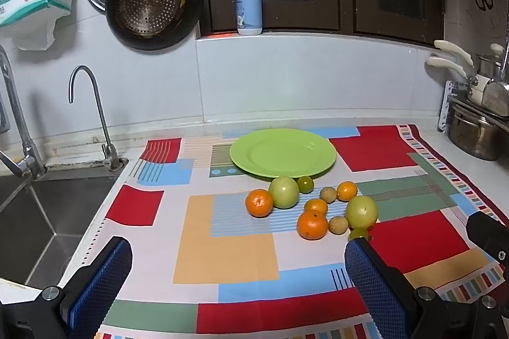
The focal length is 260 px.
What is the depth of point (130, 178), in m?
0.469
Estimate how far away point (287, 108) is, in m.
0.622
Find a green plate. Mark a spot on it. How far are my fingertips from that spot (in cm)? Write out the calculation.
Where the fingertips would meet: at (237, 232), depth ≈ 13.1 cm
Green plate: at (273, 152), depth ≈ 55.0 cm
Ahead = object depth − fingertip depth = 55.0 − 13.1 = 41.9 cm
Right of the fingertips ≈ 7.5 cm
Down from the fingertips ≈ -6.3 cm
Total distance = √(ahead² + right² + down²) = √(41.9² + 7.5² + (-6.3)²) = 43.0 cm
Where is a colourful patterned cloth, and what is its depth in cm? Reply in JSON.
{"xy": [228, 307], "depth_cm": 25.0}
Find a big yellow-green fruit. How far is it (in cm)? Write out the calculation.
Position in the image: (284, 190)
Opposite edges: (279, 176), (290, 207)
Size in pixels = √((290 − 279)² + (207 − 176)²) = 33 px
Real size ≈ 5.0 cm
Distance = focal length × real size ÷ size in pixels = 260 × 5.0 ÷ 33 = 39.4 cm
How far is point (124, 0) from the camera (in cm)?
43.1
